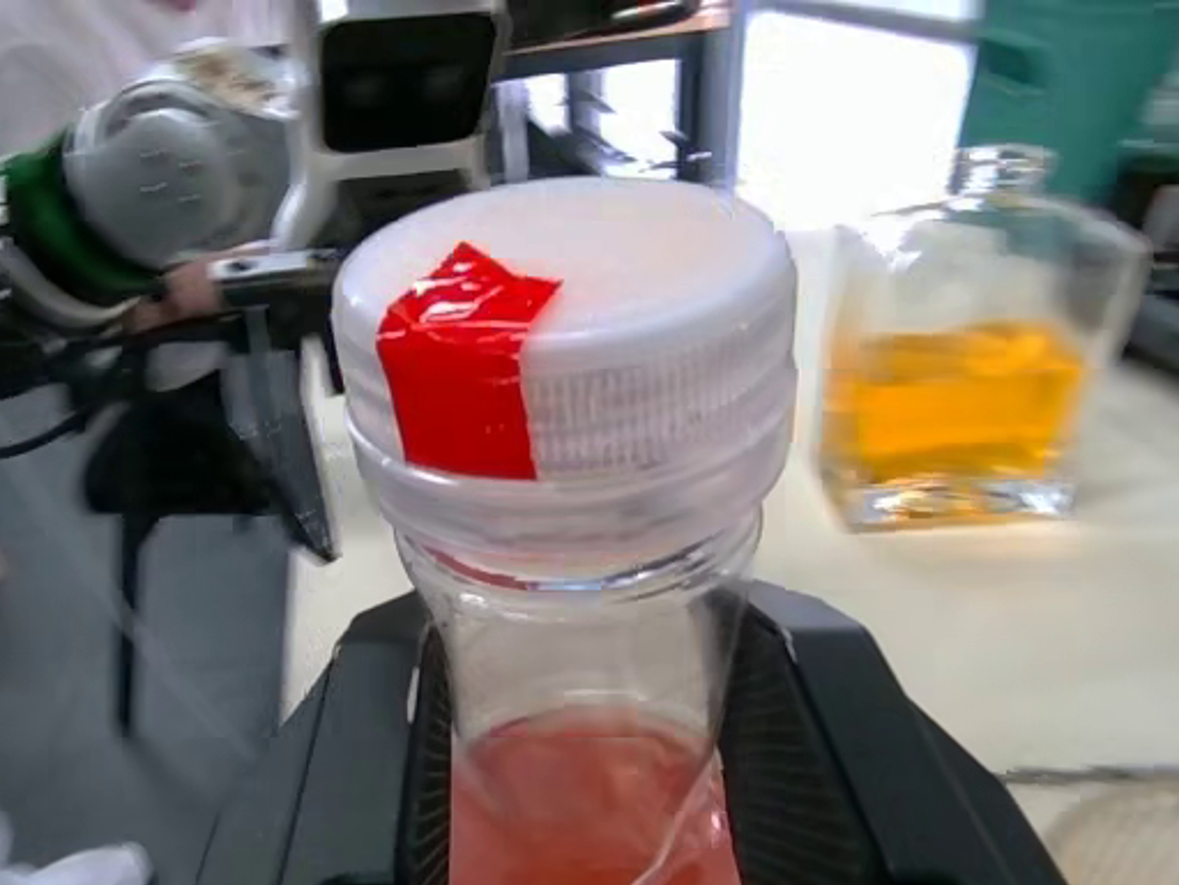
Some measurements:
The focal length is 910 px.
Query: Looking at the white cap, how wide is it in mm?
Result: Around 34 mm across.
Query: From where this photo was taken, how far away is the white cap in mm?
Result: Around 62 mm.
